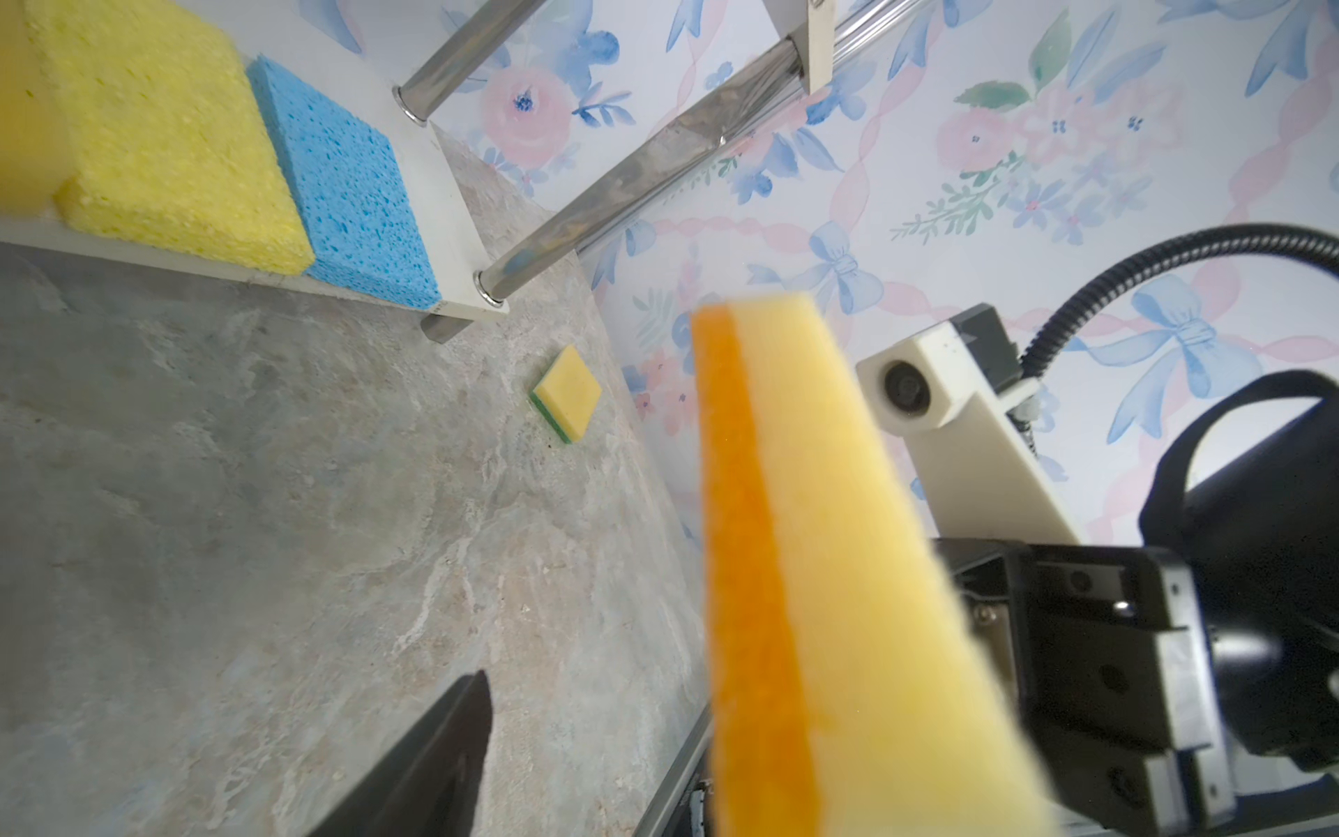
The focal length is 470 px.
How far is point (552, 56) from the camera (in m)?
0.57
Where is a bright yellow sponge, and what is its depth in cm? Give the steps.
Position in the image: (565, 393)
Edge pixels: (549, 369), (589, 420)
Size in the image = √((589 - 549)² + (420 - 369)²) = 65 px
Actual size ≈ 7.1 cm
Depth = focal length × actual size / size in the image = 470 × 7.1 / 65 = 51.3 cm
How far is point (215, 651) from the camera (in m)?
0.20
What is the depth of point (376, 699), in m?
0.25
